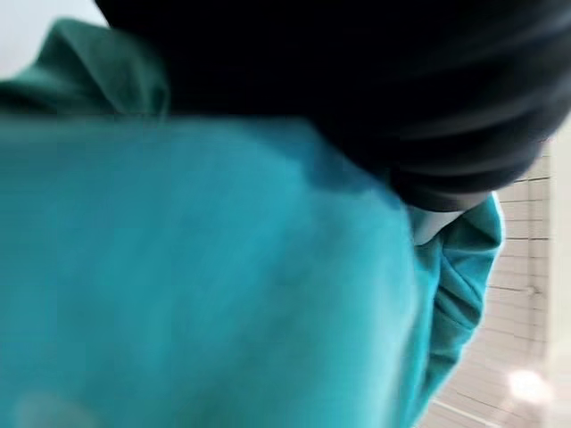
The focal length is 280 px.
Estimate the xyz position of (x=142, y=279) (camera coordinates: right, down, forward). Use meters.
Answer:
(-0.038, 0.013, 0.071)

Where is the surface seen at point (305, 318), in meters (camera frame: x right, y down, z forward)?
(0.004, 0.026, 0.081)

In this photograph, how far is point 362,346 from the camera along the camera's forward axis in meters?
0.09

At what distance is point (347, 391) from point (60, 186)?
0.09m

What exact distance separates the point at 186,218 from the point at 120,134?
0.091 feet

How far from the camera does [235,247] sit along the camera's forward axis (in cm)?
8.1

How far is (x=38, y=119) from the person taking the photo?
72mm

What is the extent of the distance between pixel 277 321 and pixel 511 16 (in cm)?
10.7

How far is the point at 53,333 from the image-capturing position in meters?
0.06

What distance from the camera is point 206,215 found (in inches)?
3.17

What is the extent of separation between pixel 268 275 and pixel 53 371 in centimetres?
5.3

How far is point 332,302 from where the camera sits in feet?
0.27

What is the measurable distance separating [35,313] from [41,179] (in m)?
0.03

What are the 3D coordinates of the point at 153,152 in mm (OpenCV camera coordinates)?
(-38, -22, 78)

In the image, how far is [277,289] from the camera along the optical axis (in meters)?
0.08

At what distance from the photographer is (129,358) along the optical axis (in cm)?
6.5

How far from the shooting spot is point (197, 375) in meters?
0.07

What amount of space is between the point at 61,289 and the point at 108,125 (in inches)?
1.71
